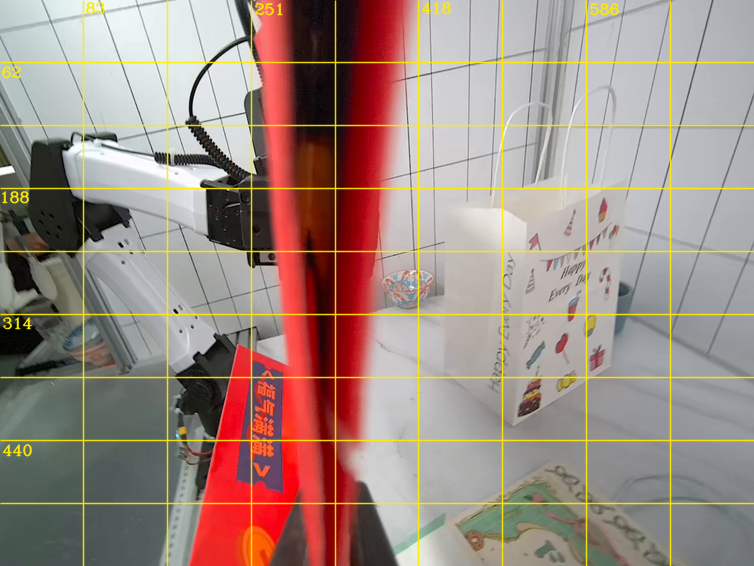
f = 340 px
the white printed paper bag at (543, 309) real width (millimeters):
242
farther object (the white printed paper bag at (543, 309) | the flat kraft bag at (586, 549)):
white printed paper bag
